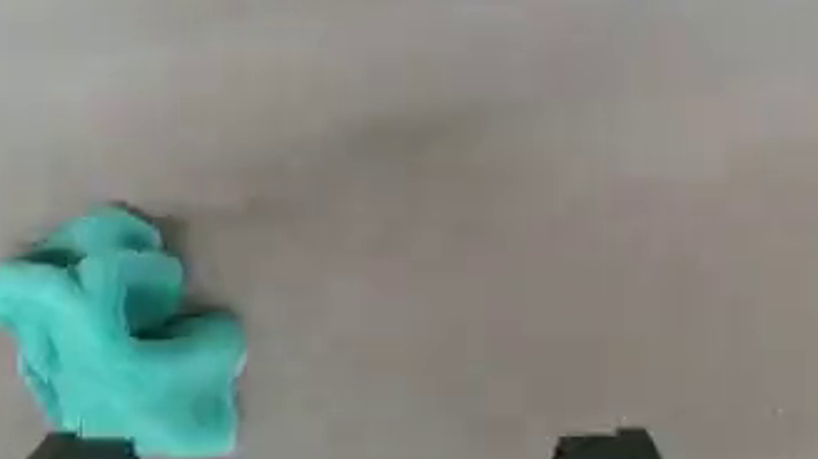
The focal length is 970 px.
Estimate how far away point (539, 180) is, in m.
0.434
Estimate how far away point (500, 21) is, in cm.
41.0
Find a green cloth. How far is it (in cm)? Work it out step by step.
Pixel: (120, 367)
Edge pixels: (53, 233), (199, 454)
Size in the image = √((199 − 53)² + (454 − 233)²) = 265 px
Real size ≈ 11.7 cm
Distance = focal length × real size ÷ size in the image = 970 × 11.7 ÷ 265 = 42.8 cm
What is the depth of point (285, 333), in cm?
45.2
